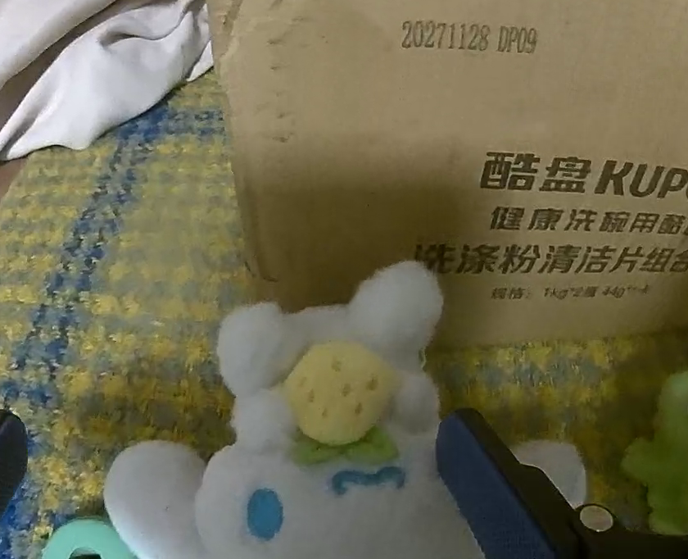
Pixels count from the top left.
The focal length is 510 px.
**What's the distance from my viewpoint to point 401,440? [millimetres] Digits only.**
118

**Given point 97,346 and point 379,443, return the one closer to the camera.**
point 379,443

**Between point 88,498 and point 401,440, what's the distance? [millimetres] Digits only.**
113

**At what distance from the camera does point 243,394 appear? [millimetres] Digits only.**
123

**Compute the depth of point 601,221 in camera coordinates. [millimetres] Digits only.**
146

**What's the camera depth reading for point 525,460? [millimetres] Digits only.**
144

